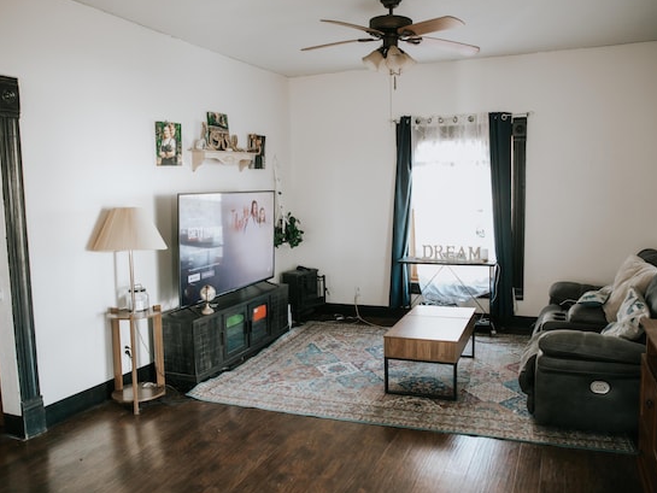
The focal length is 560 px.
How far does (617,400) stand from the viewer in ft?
10.3

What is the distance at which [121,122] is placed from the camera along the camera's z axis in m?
4.09

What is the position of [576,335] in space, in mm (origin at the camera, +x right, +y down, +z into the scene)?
(1466, 526, 3236)

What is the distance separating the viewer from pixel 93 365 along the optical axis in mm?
3899

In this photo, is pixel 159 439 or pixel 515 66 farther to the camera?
pixel 515 66

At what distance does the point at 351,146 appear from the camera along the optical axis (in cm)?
621

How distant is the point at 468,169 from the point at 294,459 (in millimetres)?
3629

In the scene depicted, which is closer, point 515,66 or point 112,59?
point 112,59

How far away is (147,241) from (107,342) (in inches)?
32.6

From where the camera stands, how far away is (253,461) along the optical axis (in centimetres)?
311

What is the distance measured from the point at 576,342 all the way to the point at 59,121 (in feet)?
11.4

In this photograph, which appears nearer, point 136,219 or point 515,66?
point 136,219

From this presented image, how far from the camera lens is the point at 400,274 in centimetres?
599

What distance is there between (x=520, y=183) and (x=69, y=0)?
4177mm

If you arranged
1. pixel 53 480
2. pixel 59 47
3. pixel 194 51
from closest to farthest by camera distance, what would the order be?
pixel 53 480 → pixel 59 47 → pixel 194 51

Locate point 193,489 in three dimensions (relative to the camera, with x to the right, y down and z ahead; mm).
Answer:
(-677, 1224, 2818)

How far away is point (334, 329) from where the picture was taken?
581 cm

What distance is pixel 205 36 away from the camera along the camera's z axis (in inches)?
182

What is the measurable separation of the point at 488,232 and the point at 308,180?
84.0 inches

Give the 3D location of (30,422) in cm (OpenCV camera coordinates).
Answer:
(-181, 107, 343)

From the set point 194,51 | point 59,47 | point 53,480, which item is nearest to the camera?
point 53,480

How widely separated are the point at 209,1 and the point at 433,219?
316 cm

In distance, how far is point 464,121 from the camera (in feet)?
18.5
